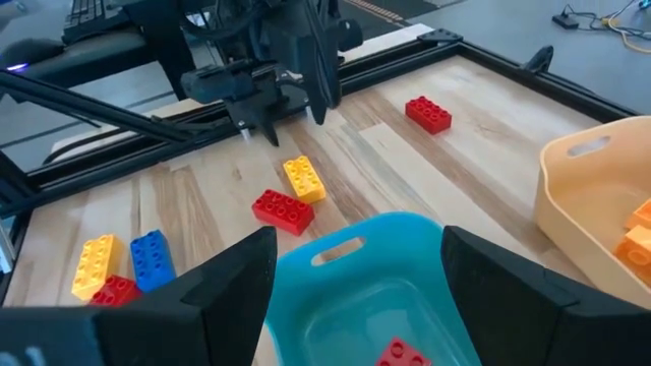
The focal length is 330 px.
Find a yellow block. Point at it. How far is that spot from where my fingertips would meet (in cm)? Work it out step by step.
Where the fingertips would meet: at (361, 240), depth: about 10.9 cm
Yellow block: at (100, 257), depth: about 34.4 cm
Ahead = object depth - fingertip depth = 34.4 - 10.9 = 23.5 cm
Right of the fingertips: about -25.2 cm
Down from the fingertips: about 5.9 cm
Total distance = sqrt(ahead^2 + right^2 + down^2) = sqrt(23.5^2 + (-25.2)^2 + 5.9^2) = 35.0 cm
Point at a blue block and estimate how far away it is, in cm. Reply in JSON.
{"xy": [155, 272], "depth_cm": 32.1}
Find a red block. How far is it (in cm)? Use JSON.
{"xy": [279, 209], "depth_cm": 36.1}
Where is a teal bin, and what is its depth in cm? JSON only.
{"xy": [364, 299], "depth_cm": 28.9}
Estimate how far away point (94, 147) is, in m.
0.507
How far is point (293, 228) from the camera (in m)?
0.351
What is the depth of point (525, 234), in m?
0.321
